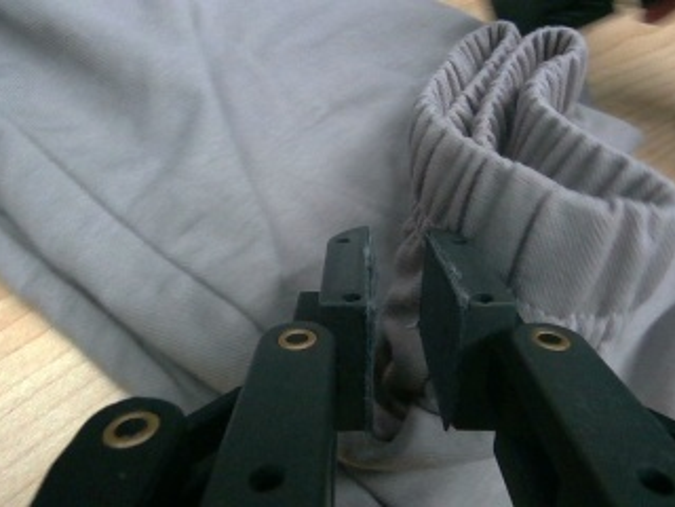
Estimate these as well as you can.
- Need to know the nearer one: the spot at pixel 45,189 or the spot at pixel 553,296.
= spot at pixel 553,296
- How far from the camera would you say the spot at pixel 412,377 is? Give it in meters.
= 0.098
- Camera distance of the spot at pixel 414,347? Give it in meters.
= 0.101
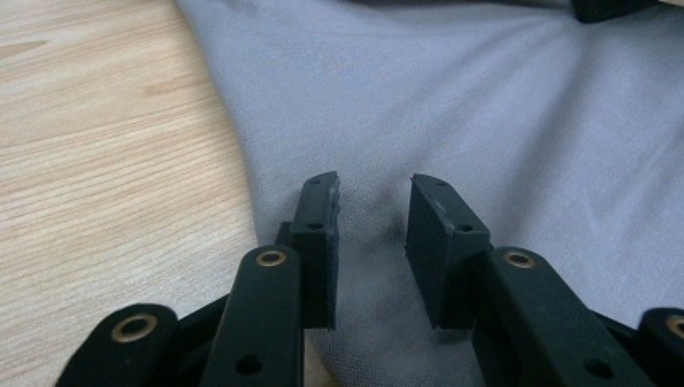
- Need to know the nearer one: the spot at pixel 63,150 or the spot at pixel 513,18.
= spot at pixel 63,150
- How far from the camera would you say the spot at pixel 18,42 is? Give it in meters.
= 0.162
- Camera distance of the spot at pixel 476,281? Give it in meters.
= 0.075
